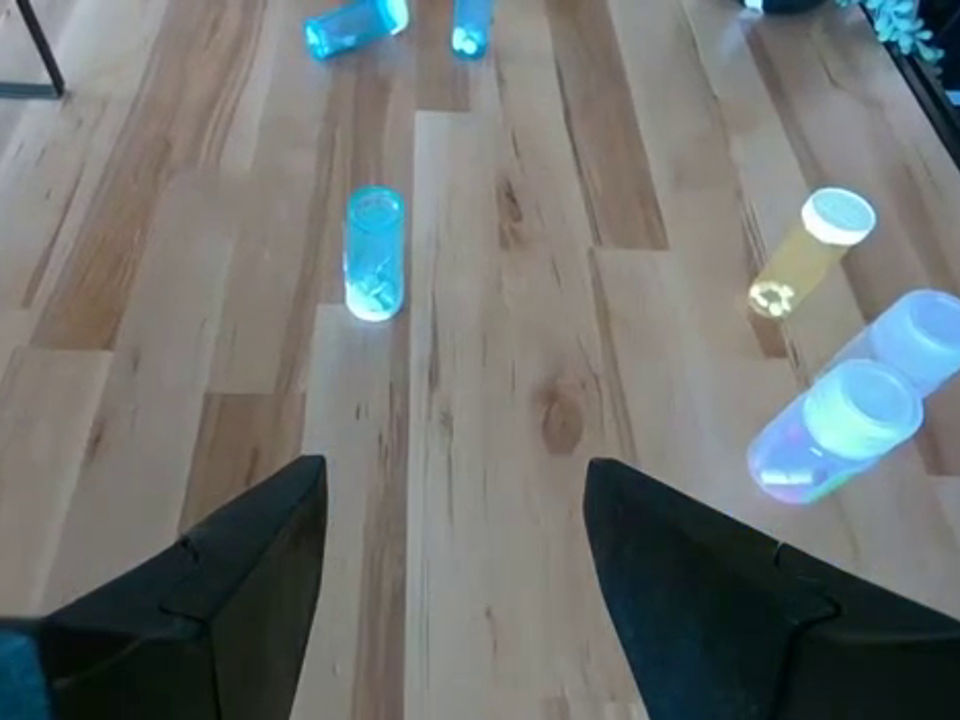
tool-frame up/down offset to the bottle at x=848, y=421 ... down: 0.036 m
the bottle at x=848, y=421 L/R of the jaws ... right
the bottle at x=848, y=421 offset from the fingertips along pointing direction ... 0.108 m
